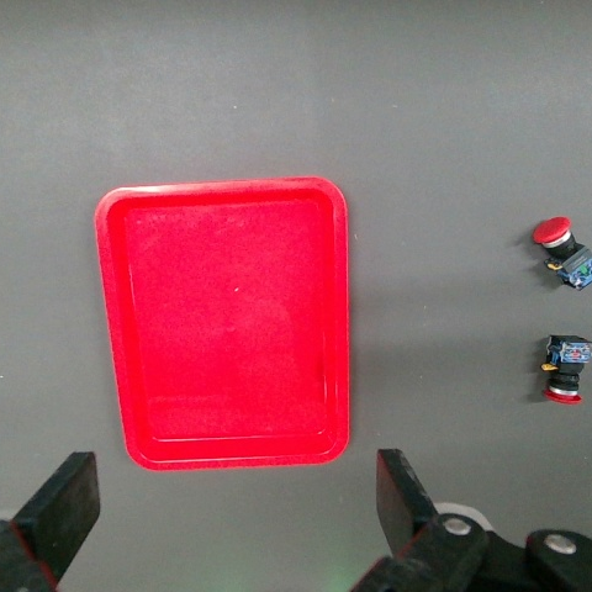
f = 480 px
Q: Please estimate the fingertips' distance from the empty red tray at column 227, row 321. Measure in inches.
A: roughly 15.4 inches
